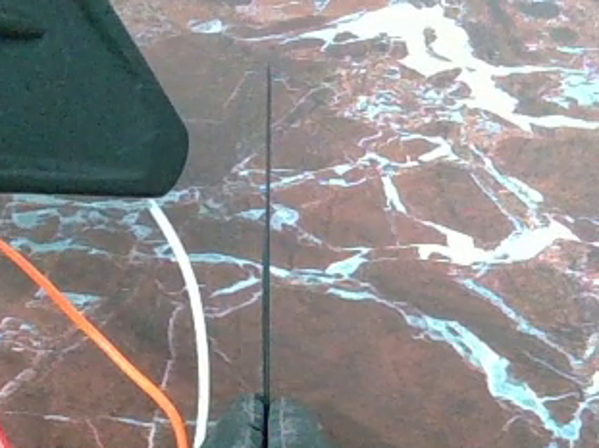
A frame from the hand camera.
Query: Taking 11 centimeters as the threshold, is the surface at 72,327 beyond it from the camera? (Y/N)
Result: Y
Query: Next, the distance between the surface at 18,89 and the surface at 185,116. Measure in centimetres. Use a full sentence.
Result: As the crow flies, the surface at 18,89 to the surface at 185,116 is 11.8 centimeters.
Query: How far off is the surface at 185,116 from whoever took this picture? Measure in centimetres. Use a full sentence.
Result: The picture puts the surface at 185,116 at a depth of 22.7 centimeters.
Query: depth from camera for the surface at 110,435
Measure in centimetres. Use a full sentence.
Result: The surface at 110,435 appears at a camera distance of 15.7 centimeters.
